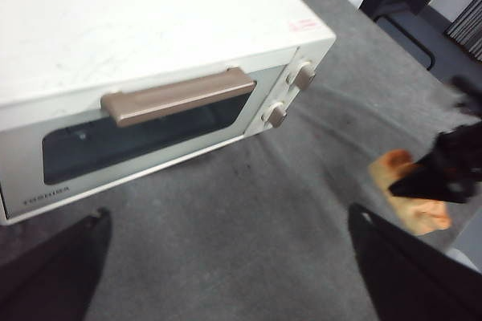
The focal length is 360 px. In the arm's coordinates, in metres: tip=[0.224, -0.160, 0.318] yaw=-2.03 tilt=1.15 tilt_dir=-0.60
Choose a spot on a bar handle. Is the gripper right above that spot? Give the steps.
Bar handle: pixel (178, 95)
Going straight down, the gripper lands: below the picture
Error right in the picture ≈ -0.017 m
Error up in the picture ≈ 0.159 m
Picture right, in the arm's axes = (cos(yaw), sin(yaw)) = (cos(-2.03), sin(-2.03)) = (-0.443, -0.896)
Picture up, in the arm's axes = (-sin(yaw), cos(yaw)) = (0.896, -0.443)
Move = error right * picture right + error up * picture up = -0.017 * (-0.443, -0.896) + 0.159 * (0.896, -0.443) = (0.150, -0.055) m
Target = tip + move = (0.224, -0.160) + (0.150, -0.055) = (0.374, -0.215) m
Length of the move = sqrt(0.150^2 + (-0.055)^2) = 0.160 m
Lined up (within 0.02 m)? 0.160 >= 0.02, so no
